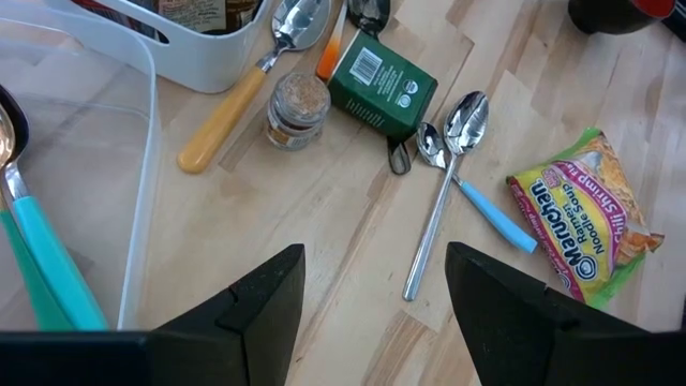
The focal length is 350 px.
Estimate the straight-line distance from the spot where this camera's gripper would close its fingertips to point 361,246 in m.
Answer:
0.170

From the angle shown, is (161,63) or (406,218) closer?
(161,63)

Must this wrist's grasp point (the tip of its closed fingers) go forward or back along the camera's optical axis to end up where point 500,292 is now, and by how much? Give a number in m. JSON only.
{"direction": "back", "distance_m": 0.034}

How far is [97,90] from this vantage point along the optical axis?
238 mm

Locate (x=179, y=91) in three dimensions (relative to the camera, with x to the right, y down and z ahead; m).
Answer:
(-0.124, -0.078, 0.257)

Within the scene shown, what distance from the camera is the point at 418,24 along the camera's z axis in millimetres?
350

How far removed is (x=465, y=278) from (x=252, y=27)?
21.3 cm

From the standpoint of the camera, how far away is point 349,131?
297mm

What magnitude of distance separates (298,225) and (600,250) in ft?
0.885

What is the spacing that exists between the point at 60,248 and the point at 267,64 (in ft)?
0.621

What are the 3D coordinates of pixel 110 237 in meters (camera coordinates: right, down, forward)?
(-0.152, 0.026, 0.222)

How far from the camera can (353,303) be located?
0.870ft

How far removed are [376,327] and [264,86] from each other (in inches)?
8.30

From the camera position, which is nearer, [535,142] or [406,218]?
[406,218]

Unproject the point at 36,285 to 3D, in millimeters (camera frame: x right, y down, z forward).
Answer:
(-169, 49, 188)

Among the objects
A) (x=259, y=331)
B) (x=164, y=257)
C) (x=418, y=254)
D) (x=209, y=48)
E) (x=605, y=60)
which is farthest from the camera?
(x=605, y=60)

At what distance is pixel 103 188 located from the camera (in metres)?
0.227

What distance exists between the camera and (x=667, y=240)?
40.5cm

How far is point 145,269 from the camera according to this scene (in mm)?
225

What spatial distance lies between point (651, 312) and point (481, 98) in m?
0.299

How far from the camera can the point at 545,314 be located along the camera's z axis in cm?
6.3

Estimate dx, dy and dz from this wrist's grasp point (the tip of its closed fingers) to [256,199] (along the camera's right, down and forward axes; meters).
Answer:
(-0.077, -0.017, 0.149)

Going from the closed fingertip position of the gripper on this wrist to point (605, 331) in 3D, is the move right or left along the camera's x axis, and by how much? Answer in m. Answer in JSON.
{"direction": "right", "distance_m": 0.033}

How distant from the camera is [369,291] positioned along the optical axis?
27.2 centimetres

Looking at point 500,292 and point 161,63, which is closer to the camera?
point 500,292

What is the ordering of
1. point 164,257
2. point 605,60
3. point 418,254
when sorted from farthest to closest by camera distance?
point 605,60, point 418,254, point 164,257

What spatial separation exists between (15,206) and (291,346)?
0.677 feet
